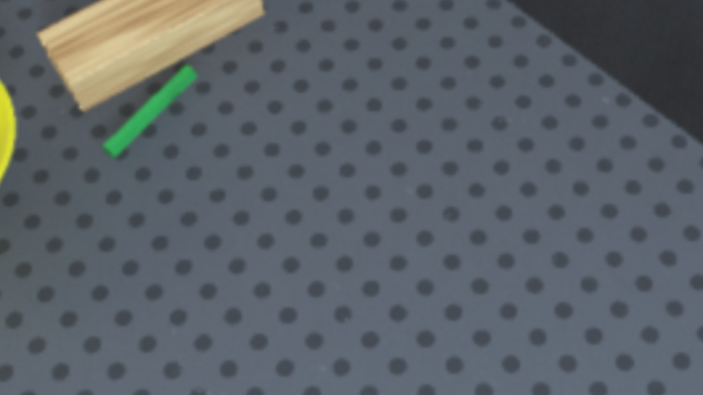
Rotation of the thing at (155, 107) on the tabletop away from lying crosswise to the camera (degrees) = 51 deg
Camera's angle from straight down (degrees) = 29 deg
